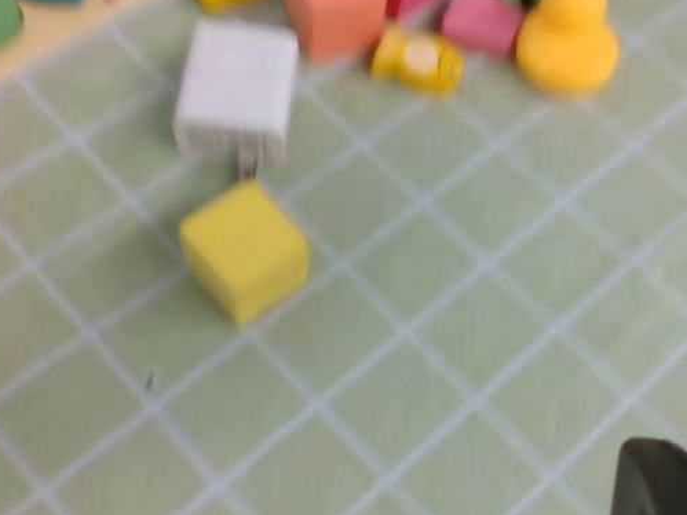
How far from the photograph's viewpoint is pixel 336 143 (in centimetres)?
39.3

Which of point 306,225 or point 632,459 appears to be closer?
point 632,459

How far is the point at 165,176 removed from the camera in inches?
14.86

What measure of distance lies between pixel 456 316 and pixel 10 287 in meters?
0.185

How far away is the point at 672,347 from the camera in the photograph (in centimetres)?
35.7

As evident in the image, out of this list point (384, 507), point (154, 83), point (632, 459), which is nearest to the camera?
point (632, 459)

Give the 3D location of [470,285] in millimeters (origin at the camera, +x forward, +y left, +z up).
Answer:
(364, -55, -12)

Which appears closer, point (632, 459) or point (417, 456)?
point (632, 459)

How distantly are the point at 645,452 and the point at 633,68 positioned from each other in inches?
14.23

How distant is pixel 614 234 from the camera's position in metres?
0.381

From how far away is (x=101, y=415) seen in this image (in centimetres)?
32.5

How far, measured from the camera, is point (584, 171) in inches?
15.62

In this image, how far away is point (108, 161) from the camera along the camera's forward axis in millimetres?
379

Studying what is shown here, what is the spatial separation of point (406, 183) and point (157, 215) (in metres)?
0.113

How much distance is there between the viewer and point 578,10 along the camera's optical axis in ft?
1.304

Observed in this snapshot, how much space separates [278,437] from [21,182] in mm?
161

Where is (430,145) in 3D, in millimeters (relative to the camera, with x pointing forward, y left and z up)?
(397, -41, 53)

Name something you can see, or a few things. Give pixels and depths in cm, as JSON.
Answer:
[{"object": "yellow cube", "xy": [244, 249], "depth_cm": 32.9}]
